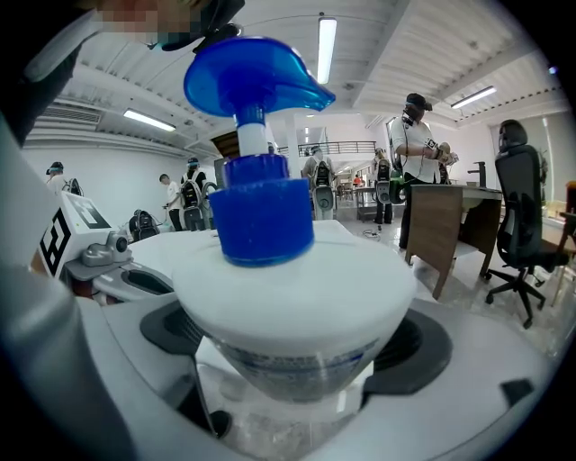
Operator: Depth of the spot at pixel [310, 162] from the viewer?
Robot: 2.30 m
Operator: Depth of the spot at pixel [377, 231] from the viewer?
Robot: 2.06 m
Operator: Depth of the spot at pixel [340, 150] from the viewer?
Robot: 7.42 m
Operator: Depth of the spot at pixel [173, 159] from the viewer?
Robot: 3.22 m
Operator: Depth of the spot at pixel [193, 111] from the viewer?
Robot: 2.05 m
